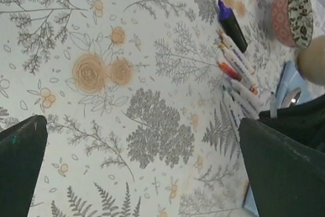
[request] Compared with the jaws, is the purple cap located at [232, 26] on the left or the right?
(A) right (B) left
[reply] (A) right
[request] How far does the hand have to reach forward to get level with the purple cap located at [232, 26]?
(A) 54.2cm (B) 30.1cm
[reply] (B) 30.1cm
